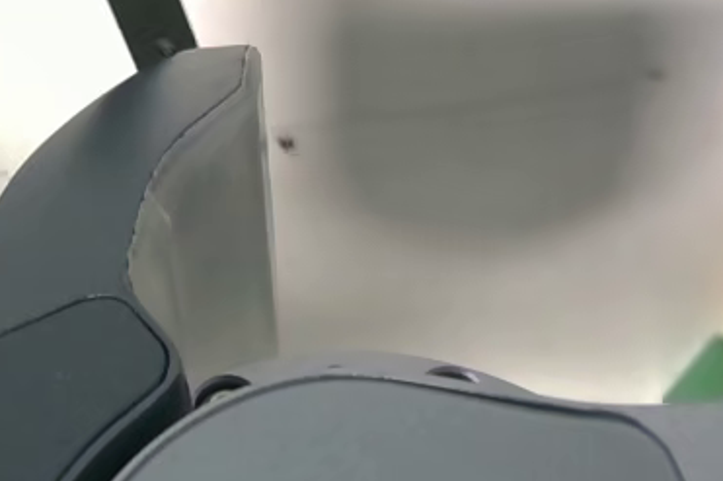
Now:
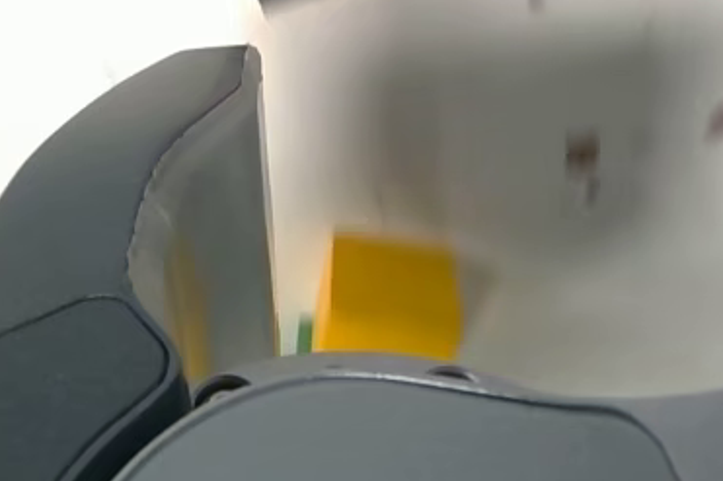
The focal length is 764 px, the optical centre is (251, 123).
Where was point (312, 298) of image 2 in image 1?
out of view
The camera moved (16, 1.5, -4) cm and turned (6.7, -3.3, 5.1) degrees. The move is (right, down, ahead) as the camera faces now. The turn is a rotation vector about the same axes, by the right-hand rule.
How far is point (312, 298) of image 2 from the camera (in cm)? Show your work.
Same point in image 1: out of view, so can't triangulate
Depth by eye ≈ 27.1 cm
